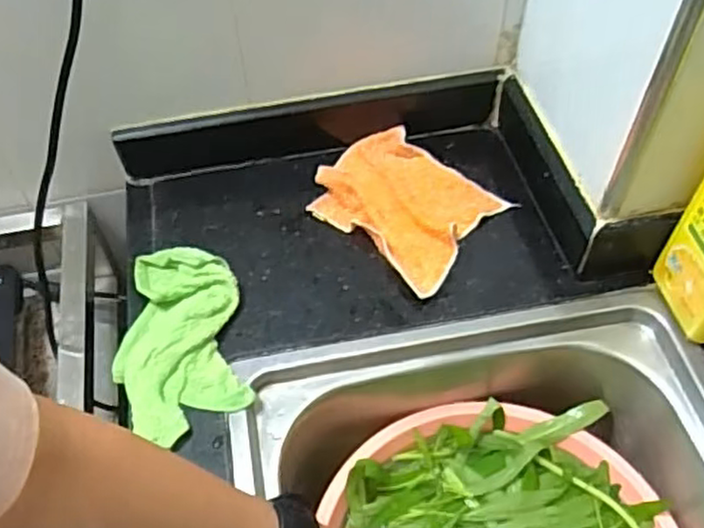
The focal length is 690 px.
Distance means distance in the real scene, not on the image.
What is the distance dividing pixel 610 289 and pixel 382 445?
0.243m

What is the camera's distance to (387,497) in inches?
24.05

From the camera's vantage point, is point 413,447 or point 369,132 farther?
point 369,132

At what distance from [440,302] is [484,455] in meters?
0.152

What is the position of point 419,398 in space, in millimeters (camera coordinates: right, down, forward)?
(63, 126, 645)

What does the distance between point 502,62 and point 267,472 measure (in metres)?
0.454

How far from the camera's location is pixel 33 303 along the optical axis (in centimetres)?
77.5

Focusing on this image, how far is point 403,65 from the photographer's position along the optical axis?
780 mm

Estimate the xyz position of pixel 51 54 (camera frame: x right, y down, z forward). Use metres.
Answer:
(-0.313, -0.218, 0.720)

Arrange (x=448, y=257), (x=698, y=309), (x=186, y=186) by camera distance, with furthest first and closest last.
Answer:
1. (x=186, y=186)
2. (x=448, y=257)
3. (x=698, y=309)

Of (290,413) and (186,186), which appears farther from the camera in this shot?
(186,186)

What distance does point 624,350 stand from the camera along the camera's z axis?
0.601m

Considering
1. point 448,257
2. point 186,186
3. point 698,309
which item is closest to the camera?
point 698,309

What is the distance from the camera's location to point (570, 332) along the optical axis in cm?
60.5

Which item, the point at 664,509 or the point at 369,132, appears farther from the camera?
the point at 369,132

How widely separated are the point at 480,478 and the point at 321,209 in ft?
0.955

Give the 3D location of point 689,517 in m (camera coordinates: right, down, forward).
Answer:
(0.278, 0.209, 0.572)

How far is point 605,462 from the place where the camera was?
0.612m

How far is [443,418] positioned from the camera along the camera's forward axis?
63.9 cm

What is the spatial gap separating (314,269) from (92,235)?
27.4 centimetres

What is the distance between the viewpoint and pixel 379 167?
70.2cm

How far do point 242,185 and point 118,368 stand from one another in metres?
0.238

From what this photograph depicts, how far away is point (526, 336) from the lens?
0.602 meters
